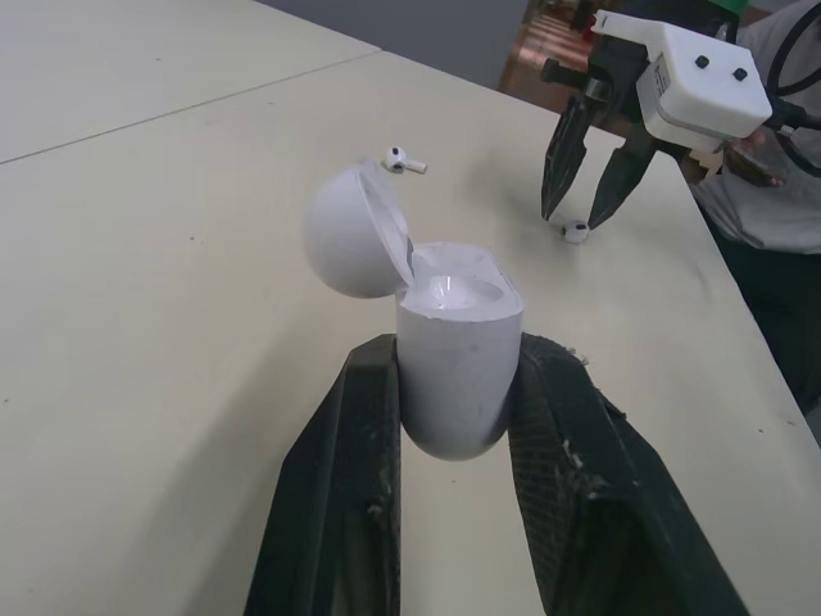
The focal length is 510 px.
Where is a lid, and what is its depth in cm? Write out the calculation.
Pixel: (354, 231)
Edge pixels: (335, 177), (376, 297)
Size in the image = sqrt((376 - 335)**2 + (297 - 177)**2) = 127 px
Physical size ~ 2.0 cm
Distance = focal length * physical size / size in the image = 510 * 2.0 / 127 = 8.0 cm
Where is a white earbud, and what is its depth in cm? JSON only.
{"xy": [398, 161], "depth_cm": 34.3}
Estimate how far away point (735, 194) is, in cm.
100.5
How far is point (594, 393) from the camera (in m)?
0.071
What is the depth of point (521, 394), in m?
0.078
